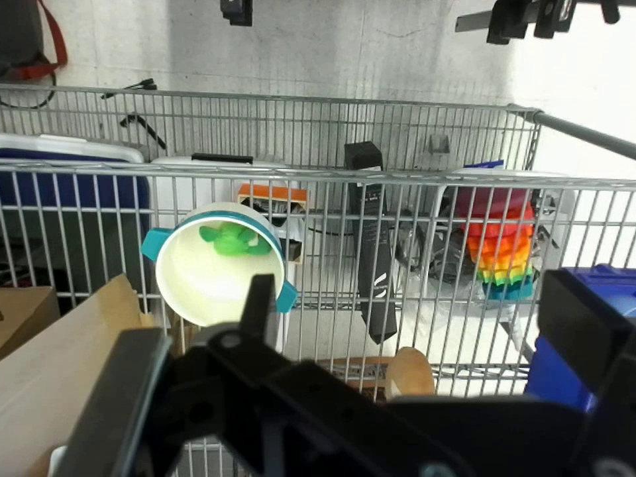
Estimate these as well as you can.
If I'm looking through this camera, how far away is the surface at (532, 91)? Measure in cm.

Approximately 122.5 centimetres.

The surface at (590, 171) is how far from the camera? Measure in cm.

Approximately 128.8 centimetres.

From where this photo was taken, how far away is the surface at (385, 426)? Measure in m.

Approximately 0.078 metres.

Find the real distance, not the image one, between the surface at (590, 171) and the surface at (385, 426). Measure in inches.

Approximately 56.0 inches.

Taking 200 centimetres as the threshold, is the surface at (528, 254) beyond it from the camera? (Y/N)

N.

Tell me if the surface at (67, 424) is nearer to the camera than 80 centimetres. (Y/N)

Y.

